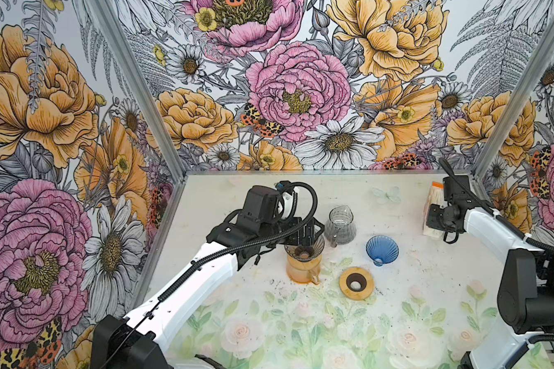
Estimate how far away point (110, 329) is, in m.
0.413
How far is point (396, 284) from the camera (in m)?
0.946
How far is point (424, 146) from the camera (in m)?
1.194
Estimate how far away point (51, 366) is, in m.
0.670
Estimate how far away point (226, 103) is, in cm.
104.7
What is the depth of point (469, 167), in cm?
127.4
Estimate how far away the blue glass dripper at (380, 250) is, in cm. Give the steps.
Real size ≈ 10.6 cm
Edge pixels: (368, 237), (393, 262)
Apparent size = √((393 - 368)² + (262 - 237)²) = 35 px
Focal length ≈ 310 px
Distance = focal length · real size / apparent size = 310 · 10.6 / 35 = 93.9 cm
